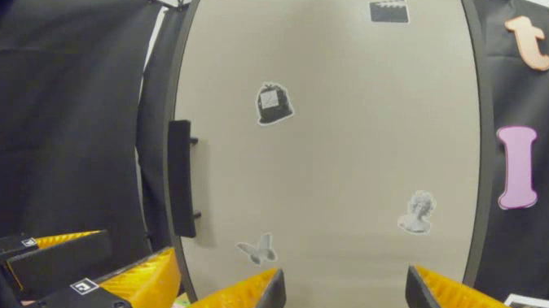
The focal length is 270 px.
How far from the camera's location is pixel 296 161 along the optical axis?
0.277m

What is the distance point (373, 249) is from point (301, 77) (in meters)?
0.226

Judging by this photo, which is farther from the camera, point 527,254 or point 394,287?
point 527,254

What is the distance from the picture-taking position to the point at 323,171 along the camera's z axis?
26.7 centimetres

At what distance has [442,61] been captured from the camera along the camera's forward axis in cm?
22.2

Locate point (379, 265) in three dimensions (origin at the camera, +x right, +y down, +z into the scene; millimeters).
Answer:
(110, 139, 244)

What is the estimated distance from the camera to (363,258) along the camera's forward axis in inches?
9.84

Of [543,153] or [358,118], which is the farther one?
[543,153]

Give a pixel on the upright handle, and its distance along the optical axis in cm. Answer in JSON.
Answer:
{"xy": [181, 179], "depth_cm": 28.5}

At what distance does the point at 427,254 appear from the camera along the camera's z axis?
226mm

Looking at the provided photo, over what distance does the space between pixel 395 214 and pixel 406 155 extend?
0.072 meters

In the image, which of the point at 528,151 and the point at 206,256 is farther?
the point at 528,151

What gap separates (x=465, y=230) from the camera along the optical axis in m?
0.212

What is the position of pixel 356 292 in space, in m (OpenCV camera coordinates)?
(0.086, 0.184, 0.252)

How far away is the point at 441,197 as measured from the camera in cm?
22.4

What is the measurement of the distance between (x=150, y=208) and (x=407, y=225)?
3.257 feet

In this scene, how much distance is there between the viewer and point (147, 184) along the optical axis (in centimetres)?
97.1

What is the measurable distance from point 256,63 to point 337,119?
0.411ft
